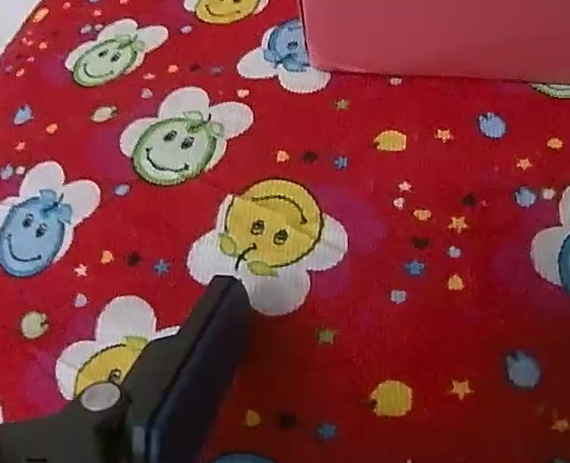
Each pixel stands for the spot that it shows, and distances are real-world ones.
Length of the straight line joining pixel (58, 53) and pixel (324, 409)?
16.8 centimeters

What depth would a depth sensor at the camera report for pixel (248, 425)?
11.9 centimeters

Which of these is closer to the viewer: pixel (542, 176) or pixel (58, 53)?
pixel (542, 176)

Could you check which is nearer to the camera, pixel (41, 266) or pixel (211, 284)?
pixel (211, 284)

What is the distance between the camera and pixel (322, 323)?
12.8 centimeters

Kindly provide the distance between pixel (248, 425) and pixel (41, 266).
7.6 centimeters

